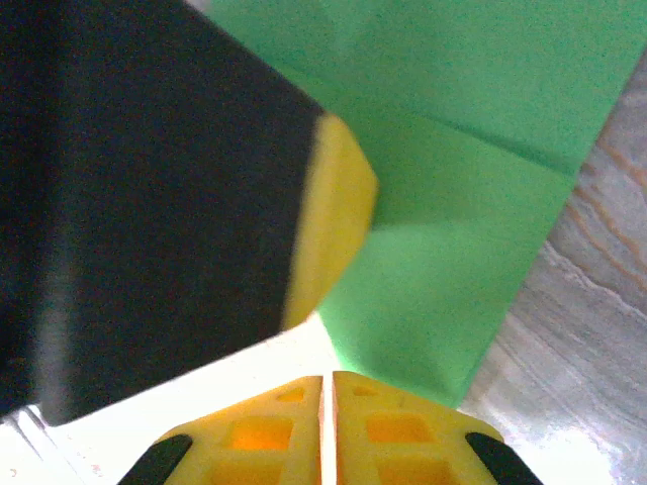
Input: Distance from the spot at (540, 32) to the spot at (357, 124) (centimetres)? No need to be exact.
Output: 4 cm
Input: Determine the distance from the spot at (496, 21) to the spot at (398, 280). (in centimetres) No need to be exact.
Output: Just about 6 cm.
Input: Between the spot at (398, 280) and the spot at (382, 420), which is nearer the lens?
Output: the spot at (382, 420)
